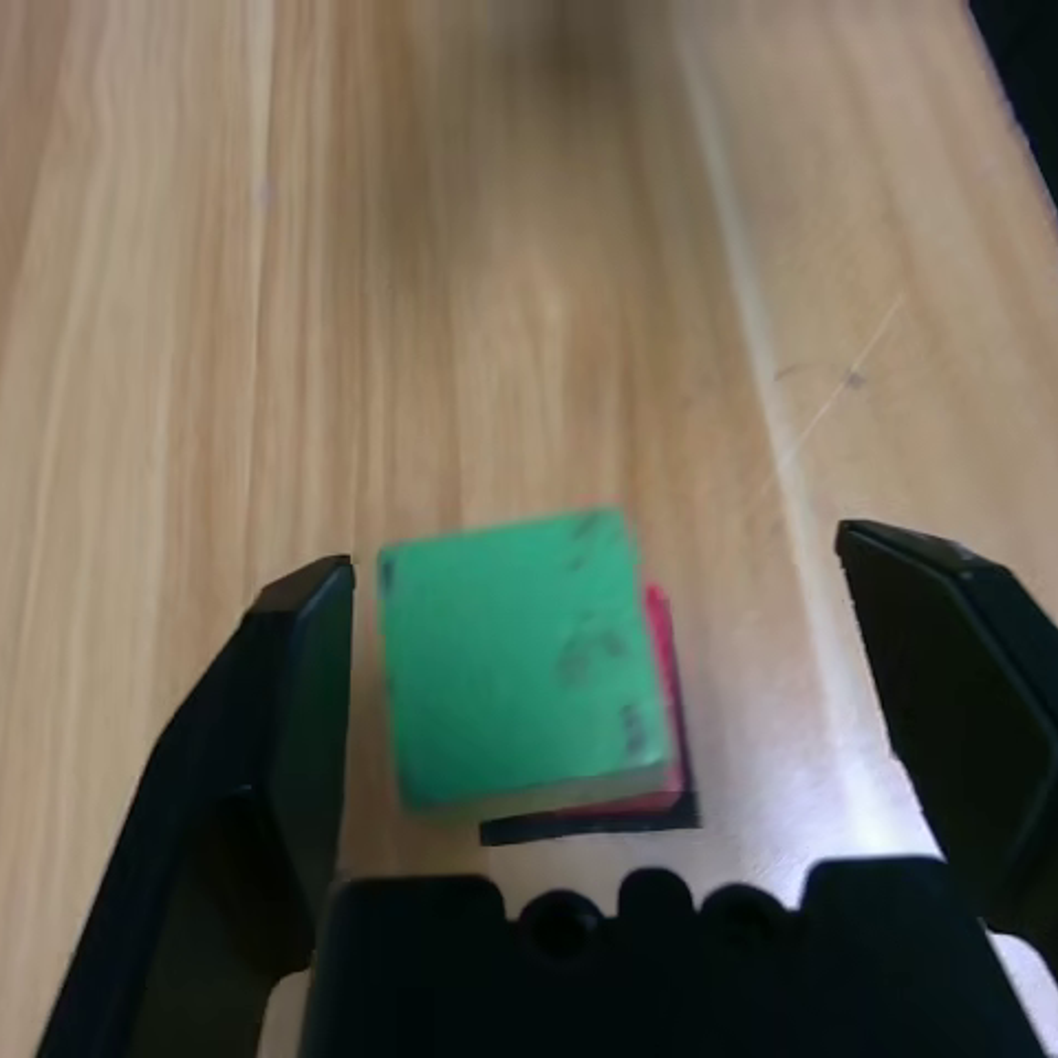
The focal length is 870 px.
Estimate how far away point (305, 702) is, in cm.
9.3
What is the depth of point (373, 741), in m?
0.206
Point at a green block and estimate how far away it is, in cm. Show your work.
Location: (527, 706)
Edges: (388, 692), (651, 646)
Span in the image = sqrt((651 - 388)^2 + (692 - 646)^2) = 267 px
True span ≈ 4.2 cm
Distance = focal length * true span / span in the image = 870 * 4.2 / 267 = 13.7 cm
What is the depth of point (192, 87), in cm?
29.1
